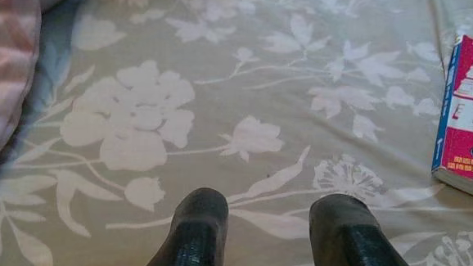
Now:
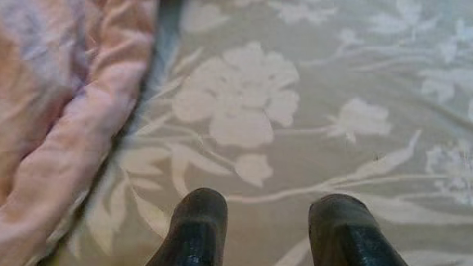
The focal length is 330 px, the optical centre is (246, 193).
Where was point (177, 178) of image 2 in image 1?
[62, 207]
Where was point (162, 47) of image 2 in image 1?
[51, 65]
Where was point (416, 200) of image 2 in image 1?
[304, 214]
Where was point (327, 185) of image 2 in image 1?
hidden
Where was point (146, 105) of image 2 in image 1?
[30, 129]
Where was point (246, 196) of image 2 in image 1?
[137, 222]
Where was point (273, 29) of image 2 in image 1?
[170, 47]
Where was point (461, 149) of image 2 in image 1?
[345, 163]
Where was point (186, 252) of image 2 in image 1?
on the gripper
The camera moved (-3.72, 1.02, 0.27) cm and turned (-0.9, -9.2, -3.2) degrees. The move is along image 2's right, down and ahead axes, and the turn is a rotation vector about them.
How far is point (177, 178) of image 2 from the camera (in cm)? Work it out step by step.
Match in image 1: (62, 207)
Lens distortion: small
With the camera's turn undone = (62, 207) rotated by (0.9, 9.2, 3.2) degrees = (126, 193)
Shift in x = 126 - 177 = -51 px
Pixels from centre = 126 - 246 = -120 px
Depth = (focal length × move right - pixels from centre × move ahead) / shift = (330 × (-3.72) - (-120) × 0.27) / (-51) = (-1227.6 - (-32.4)) / (-51) = -1195.2 / (-51) = 23.4 cm
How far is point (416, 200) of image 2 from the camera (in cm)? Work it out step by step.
Match in image 1: (304, 214)
Lens distortion: small
With the camera's turn undone = (304, 214) rotated by (0.9, 9.2, 3.2) degrees = (359, 214)
Shift in x = 359 - 416 = -57 px
Pixels from centre = 359 - 246 = 113 px
Depth = (focal length × move right - pixels from centre × move ahead) / shift = (330 × (-3.72) - 113 × 0.27) / (-57) = (-1227.6 - 30.51) / (-57) = -1258.11 / (-57) = 22.1 cm
